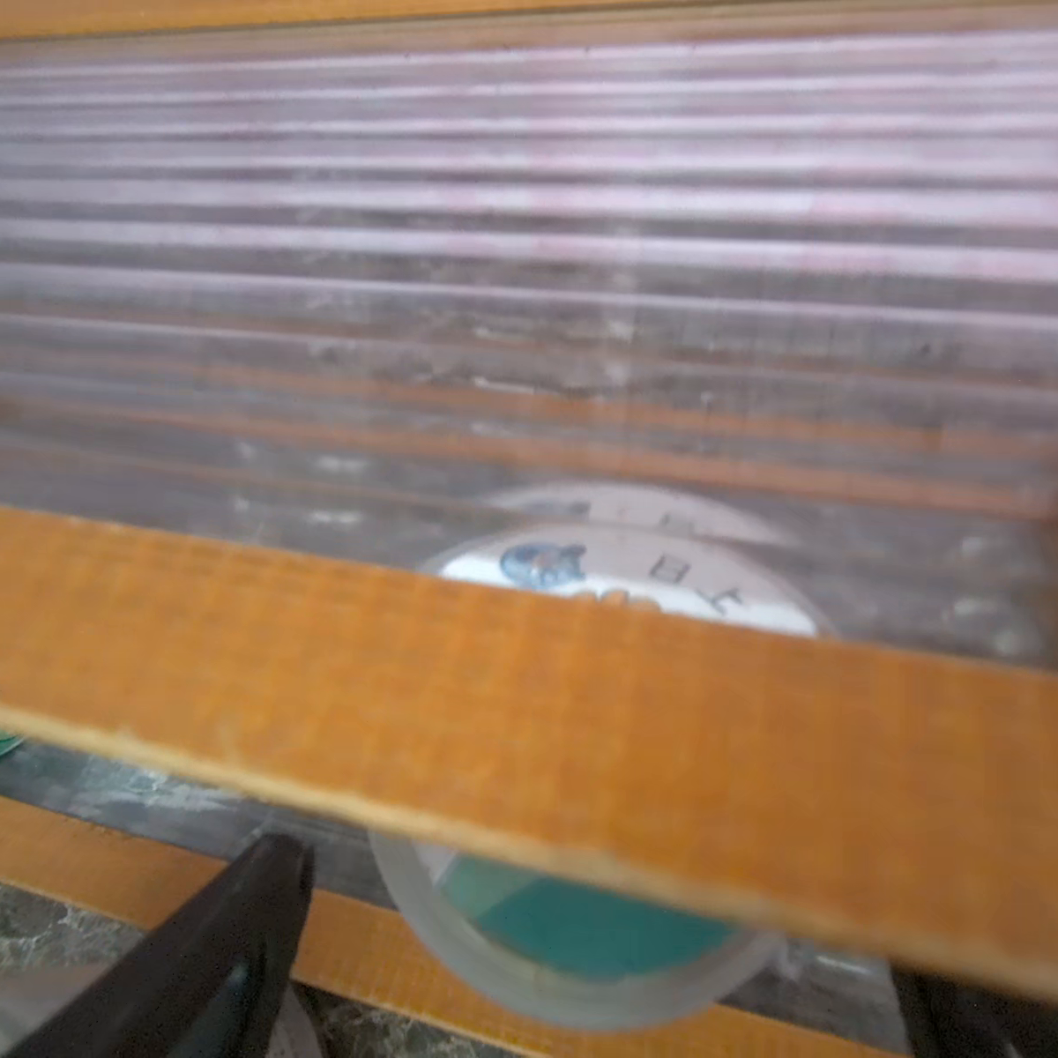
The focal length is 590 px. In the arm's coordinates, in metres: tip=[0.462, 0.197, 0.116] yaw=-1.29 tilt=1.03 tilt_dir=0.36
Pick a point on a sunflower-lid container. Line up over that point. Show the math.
Sunflower-lid container: at (592, 953)
Spot straight below the gripper: (585, 868)
Offset right in the image ≈ 0.001 m
Offset up in the image ≈ -0.011 m
Image right, in the arm's axes = (cos(yaw), sin(yaw)) = (cos(-1.29), sin(-1.29)) = (0.277, -0.961)
Image up, in the arm's axes = (-sin(yaw), cos(yaw)) = (0.961, 0.277)
Move = offset right · image right + offset up · image up = 0.001 · (0.277, -0.961) + (-0.011) · (0.961, 0.277) = (-0.010, -0.004) m
Goal = tip + move = (0.462, 0.197) + (-0.010, -0.004) = (0.452, 0.193) m
Distance to move = √((-0.010)² + (-0.004)²) = 0.011 m
Already lined up (within 0.02 m)? 0.011 < 0.02, so yes
